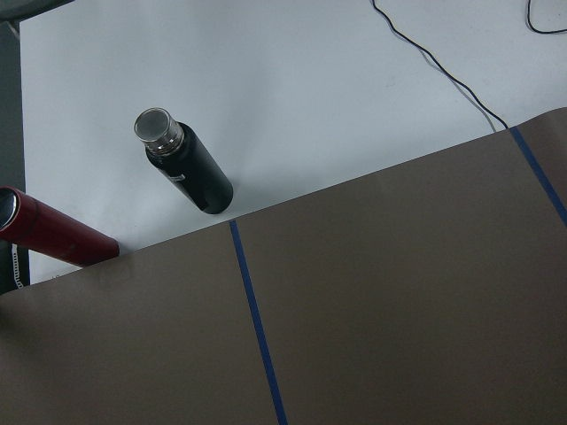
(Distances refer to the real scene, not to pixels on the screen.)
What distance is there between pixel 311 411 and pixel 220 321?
15.3 centimetres

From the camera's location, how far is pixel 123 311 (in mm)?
554

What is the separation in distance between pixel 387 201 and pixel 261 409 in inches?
11.85

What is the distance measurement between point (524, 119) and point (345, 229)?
37.5 cm

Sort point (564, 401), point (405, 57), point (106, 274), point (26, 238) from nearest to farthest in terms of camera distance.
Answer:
point (564, 401), point (26, 238), point (106, 274), point (405, 57)

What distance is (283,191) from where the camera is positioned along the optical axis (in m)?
0.684

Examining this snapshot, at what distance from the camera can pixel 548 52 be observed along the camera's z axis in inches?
27.45

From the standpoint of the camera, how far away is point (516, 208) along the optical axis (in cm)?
51.3

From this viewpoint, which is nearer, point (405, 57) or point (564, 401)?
point (564, 401)

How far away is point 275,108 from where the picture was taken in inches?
29.37

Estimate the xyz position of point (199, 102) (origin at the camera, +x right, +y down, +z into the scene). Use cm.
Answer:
(-15.9, -21.2, 77.6)

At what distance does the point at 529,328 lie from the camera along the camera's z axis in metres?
0.465

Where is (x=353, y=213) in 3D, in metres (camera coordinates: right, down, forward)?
(0.093, -0.001, 0.545)

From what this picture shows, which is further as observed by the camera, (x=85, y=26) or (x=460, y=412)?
(x=85, y=26)

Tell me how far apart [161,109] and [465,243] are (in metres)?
0.405

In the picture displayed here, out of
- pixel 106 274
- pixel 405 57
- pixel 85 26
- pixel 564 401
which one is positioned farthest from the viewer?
pixel 85 26

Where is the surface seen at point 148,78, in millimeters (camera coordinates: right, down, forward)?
(-269, -271, 816)

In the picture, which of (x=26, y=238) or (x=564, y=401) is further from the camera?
(x=26, y=238)

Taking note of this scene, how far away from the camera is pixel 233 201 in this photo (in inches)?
27.17

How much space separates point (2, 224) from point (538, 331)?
0.629m

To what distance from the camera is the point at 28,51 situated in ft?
2.940

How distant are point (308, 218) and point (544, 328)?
11.88 inches

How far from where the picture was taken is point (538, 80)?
683mm
